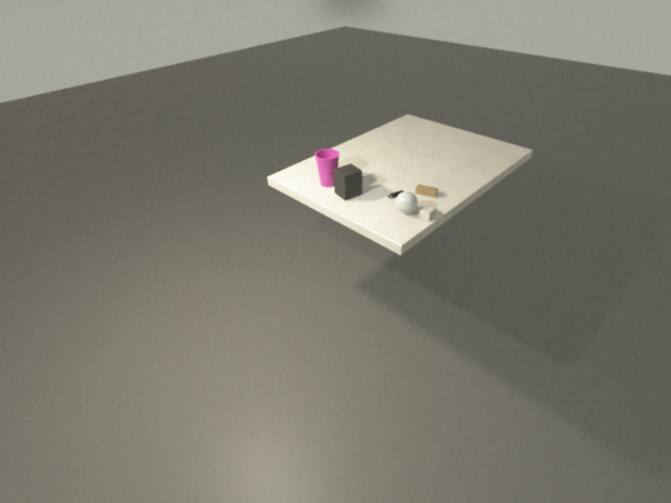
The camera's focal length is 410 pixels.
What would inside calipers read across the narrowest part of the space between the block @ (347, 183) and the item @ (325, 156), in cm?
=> 2.5 cm
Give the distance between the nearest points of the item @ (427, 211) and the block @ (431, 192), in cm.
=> 6.5 cm
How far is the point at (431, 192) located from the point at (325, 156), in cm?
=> 31.9 cm
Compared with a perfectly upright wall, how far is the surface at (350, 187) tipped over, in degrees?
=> 0 deg
